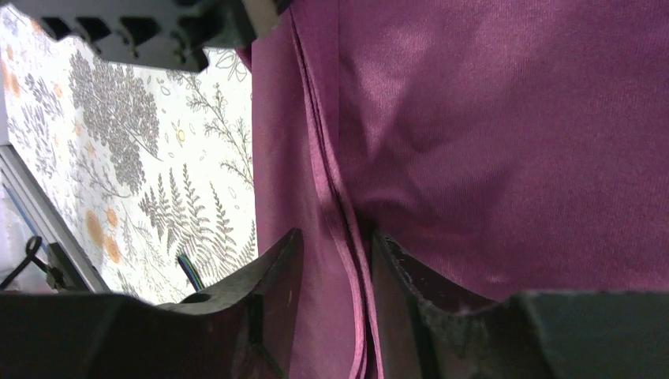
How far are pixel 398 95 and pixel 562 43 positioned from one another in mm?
54

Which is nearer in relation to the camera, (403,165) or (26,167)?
(403,165)

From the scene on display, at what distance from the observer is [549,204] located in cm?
11.1

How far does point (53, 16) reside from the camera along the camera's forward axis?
86 mm

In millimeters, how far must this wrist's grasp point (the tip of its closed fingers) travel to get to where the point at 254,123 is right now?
65

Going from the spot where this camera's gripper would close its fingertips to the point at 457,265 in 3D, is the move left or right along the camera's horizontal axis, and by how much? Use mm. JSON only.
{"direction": "right", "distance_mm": 48}

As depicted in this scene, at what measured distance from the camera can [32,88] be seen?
1.244 ft

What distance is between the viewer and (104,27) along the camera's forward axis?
81 mm

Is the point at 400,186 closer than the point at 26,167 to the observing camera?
Yes

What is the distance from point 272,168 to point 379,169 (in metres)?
0.05

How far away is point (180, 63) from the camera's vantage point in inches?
2.98

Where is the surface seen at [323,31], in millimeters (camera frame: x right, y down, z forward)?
(-6, -64, 133)

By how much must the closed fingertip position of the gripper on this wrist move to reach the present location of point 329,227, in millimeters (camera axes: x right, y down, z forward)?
(-3, -3, 5)

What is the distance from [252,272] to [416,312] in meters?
0.05

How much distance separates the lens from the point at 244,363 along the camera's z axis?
6.1 centimetres

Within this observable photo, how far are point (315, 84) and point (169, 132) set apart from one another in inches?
5.83

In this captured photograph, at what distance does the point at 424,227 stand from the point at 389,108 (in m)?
0.05

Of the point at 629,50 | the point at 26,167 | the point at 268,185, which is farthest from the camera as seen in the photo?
the point at 26,167

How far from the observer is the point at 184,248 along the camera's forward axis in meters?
0.26

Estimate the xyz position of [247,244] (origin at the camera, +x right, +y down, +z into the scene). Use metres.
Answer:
(-0.056, 0.032, 0.213)

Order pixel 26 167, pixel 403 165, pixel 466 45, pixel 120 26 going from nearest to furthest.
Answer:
1. pixel 120 26
2. pixel 466 45
3. pixel 403 165
4. pixel 26 167

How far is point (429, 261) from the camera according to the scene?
0.456ft

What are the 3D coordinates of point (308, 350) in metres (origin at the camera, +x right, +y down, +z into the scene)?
(-0.016, 0.085, 0.183)

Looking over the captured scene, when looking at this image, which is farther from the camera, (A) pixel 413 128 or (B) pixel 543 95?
(A) pixel 413 128

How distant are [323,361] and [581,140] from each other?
15.4 cm

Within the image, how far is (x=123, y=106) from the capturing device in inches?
10.50

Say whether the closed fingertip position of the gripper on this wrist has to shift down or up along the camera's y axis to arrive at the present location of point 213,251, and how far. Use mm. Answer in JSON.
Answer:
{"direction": "down", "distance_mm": 22}
